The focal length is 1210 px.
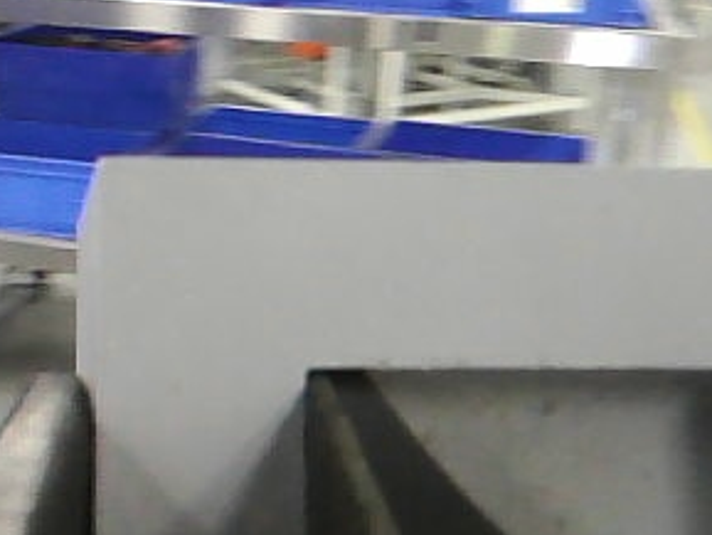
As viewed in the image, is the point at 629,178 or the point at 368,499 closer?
the point at 368,499

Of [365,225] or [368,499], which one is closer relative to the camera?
[368,499]

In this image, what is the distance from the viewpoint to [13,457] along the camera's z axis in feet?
0.320

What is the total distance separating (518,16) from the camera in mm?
2127

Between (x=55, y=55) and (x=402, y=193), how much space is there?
263.8cm

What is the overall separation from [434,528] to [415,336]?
0.031 m

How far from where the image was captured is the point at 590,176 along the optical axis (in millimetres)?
125

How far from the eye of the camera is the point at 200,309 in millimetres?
116

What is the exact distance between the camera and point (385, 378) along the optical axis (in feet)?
0.406

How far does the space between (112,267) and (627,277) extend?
0.050 meters

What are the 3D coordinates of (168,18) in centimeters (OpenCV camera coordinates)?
(-33.5, -44.8, 215.2)

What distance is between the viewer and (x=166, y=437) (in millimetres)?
114

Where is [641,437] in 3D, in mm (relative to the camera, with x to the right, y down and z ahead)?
(28, 17, 130)

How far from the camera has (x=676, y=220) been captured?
0.413 ft

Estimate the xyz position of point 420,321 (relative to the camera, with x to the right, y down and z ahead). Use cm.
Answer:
(0.6, 0.5, 12.0)

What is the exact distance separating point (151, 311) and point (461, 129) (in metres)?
2.704

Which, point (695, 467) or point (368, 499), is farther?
point (695, 467)

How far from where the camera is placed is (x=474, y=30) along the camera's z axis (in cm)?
206.4

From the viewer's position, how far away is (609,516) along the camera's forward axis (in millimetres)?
128
